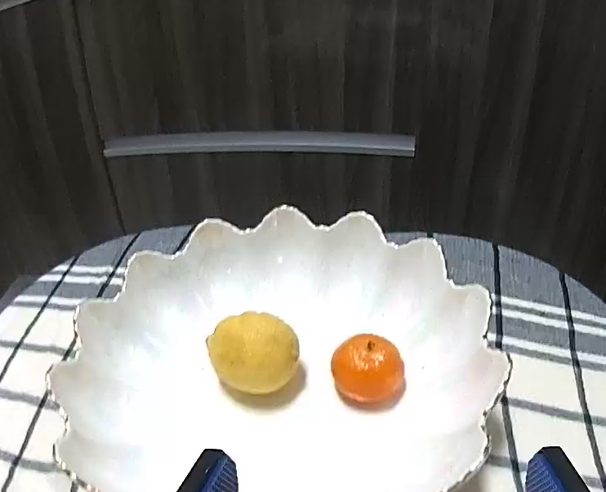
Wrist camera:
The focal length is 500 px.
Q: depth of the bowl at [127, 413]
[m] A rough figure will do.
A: Estimated at 0.32 m.
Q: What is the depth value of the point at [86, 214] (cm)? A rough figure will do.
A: Estimated at 103 cm.
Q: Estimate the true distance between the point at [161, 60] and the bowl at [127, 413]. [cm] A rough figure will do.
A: Close to 67 cm.
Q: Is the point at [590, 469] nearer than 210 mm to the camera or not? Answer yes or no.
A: no
